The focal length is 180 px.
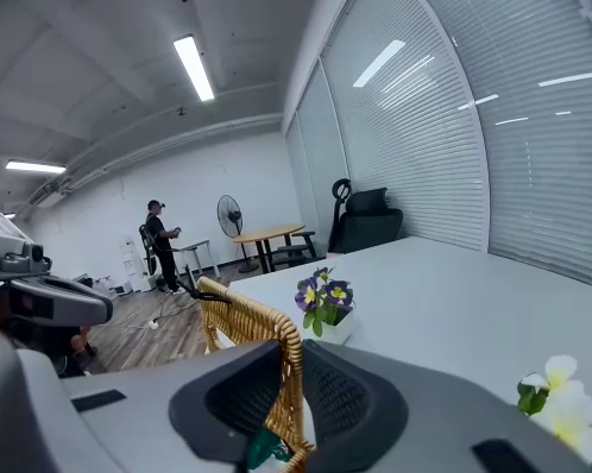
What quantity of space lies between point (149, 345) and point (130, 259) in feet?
8.511

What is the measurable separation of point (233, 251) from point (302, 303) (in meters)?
3.545

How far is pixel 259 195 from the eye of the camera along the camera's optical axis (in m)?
3.557

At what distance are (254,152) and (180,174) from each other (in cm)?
160.2

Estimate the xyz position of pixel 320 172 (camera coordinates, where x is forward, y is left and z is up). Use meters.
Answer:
(2.152, -0.297, 0.779)

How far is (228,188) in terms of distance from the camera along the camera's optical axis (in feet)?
11.320

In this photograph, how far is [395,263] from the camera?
0.639 m

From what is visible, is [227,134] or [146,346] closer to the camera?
[146,346]

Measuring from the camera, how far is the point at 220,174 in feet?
11.140

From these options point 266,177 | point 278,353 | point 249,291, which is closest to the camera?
point 278,353

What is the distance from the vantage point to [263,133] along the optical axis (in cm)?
346.3

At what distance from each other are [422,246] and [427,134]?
0.527m

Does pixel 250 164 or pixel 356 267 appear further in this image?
pixel 250 164

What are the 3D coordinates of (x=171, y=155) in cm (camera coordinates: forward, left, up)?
(316.5, 255.6, 174.8)

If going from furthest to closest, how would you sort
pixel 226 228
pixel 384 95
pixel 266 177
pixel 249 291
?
pixel 266 177 > pixel 226 228 > pixel 384 95 > pixel 249 291

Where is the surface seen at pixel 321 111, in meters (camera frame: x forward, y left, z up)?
(1.680, -0.266, 1.302)

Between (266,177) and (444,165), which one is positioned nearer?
(444,165)

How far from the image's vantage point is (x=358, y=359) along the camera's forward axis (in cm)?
7.5

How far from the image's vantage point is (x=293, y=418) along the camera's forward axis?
9.6 cm

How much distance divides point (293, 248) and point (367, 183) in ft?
2.417

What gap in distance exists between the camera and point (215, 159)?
335.0 centimetres

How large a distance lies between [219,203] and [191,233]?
0.940 metres

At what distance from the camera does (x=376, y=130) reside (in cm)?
103.2
